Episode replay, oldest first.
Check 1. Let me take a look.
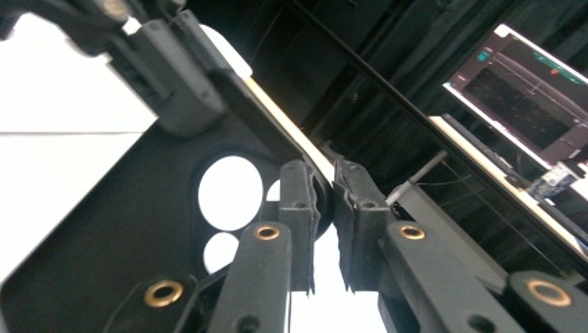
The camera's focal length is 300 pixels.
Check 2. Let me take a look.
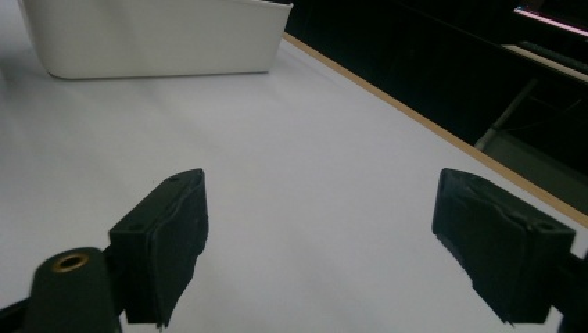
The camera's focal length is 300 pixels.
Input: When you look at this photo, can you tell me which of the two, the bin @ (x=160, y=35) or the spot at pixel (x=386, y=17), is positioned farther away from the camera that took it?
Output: the spot at pixel (x=386, y=17)
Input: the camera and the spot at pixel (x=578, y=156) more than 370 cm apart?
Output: no
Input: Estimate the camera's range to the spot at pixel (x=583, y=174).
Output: about 139.1 cm
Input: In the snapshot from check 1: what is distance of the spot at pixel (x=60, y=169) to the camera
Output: about 23.6 cm
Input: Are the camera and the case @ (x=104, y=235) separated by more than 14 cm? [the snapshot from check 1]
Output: no
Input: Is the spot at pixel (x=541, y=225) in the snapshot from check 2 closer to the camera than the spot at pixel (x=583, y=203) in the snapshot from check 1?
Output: yes
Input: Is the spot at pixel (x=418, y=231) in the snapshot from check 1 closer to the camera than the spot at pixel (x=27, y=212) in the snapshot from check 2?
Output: yes
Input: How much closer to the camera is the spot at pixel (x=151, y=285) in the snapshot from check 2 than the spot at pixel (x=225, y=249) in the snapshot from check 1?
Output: 3.0 cm
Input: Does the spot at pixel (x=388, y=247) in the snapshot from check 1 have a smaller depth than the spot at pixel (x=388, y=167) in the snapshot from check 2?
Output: yes
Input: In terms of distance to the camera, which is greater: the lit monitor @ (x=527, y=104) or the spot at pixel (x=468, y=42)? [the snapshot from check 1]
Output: the spot at pixel (x=468, y=42)
